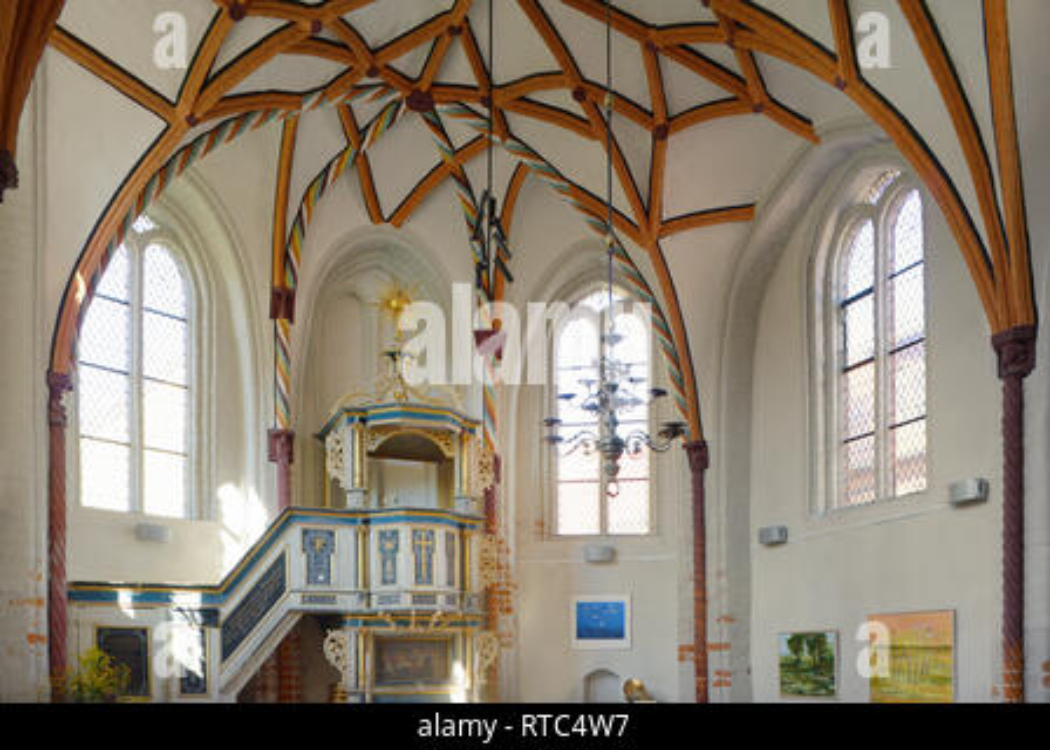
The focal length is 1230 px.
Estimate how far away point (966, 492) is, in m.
11.586
